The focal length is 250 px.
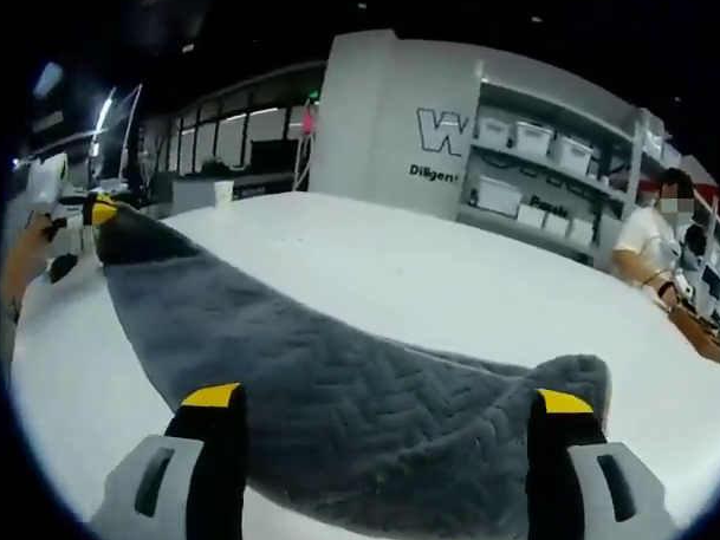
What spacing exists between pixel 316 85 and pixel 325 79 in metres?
0.886

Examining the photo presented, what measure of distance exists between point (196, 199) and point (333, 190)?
147.6cm

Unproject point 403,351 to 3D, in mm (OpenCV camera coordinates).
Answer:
(38, 73, 213)

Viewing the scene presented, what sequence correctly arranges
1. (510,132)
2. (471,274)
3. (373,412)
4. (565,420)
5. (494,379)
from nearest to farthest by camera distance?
(565,420) → (373,412) → (494,379) → (471,274) → (510,132)

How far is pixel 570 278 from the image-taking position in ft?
1.619

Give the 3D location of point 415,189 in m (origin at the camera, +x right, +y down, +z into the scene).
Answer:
(0.569, -0.844, 2.481)

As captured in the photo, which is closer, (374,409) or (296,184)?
(374,409)

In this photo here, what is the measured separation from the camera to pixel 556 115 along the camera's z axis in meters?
1.381

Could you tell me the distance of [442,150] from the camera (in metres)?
2.235

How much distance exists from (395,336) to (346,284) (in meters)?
0.116

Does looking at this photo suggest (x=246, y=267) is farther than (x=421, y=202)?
No

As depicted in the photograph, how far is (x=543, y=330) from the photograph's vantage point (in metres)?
0.269

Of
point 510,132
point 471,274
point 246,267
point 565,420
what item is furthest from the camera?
point 510,132

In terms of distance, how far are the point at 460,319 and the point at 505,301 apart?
114 mm

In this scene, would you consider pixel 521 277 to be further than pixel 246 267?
Yes

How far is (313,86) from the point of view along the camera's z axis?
9.499 feet

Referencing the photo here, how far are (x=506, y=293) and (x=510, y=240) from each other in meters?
0.525

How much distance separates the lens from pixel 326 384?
0.172 m

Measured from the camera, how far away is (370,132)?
232.4 cm

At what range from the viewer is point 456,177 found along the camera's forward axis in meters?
2.270

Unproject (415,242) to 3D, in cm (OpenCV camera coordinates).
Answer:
(12.4, -6.1, 55.1)

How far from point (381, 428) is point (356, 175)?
263.4cm

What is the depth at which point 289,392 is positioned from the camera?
15.9 cm
